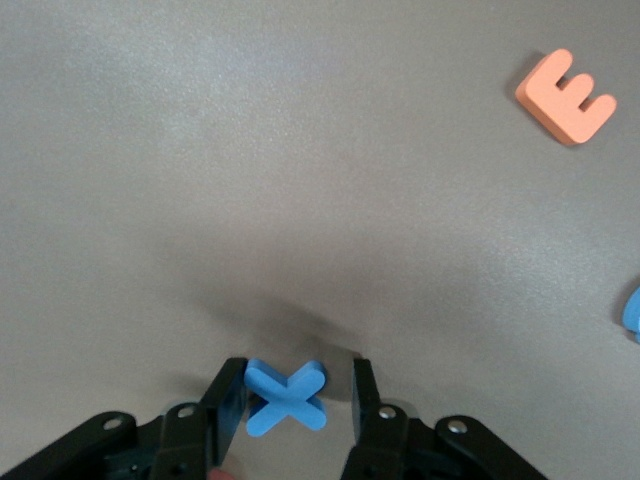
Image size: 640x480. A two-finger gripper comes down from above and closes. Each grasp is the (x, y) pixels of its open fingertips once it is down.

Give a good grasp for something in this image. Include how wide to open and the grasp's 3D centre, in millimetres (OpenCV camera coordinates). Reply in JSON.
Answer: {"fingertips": [[221, 395], [352, 394]], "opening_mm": 53, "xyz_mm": [-14, 61, 155]}

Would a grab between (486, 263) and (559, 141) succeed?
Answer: No

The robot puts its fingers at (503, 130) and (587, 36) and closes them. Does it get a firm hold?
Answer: Yes

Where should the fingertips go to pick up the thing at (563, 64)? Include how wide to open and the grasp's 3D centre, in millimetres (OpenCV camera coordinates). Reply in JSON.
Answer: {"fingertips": [[519, 145], [602, 54]], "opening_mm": 44, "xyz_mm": [89, -54, 144]}

